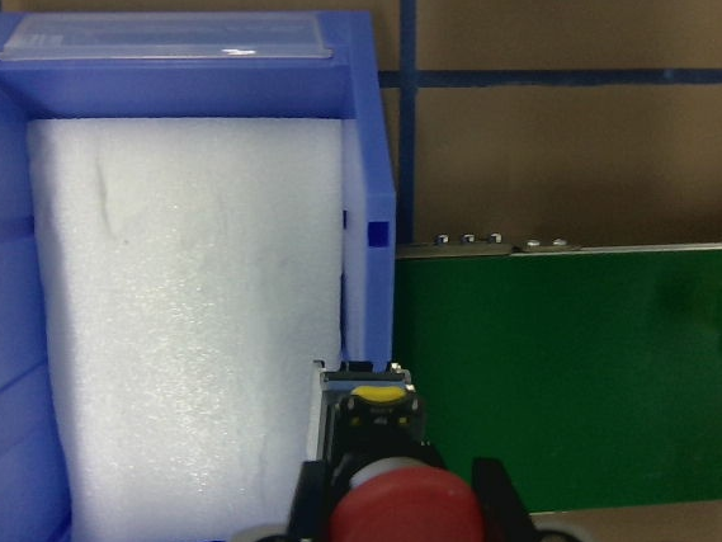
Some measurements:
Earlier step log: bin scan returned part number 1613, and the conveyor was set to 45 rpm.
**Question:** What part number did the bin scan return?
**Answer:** Part number 1613

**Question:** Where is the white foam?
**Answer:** The white foam is inside the blue bin.

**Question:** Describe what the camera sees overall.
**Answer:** A blue plastic bin lined with white foam sits on the left, with a flat green surface with a metal edge on the right. Behind them is a brown surface crossed by dark blue lines. At the bottom, a dark gripper with a red rounded part and a yellow piece reaches into view.

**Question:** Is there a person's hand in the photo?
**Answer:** No, there is no hand in view.

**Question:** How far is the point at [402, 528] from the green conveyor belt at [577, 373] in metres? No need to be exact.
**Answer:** ~0.23 m

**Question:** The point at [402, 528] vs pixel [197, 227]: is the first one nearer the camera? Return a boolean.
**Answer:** true

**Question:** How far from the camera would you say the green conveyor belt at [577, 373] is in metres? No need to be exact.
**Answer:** ~0.32 m

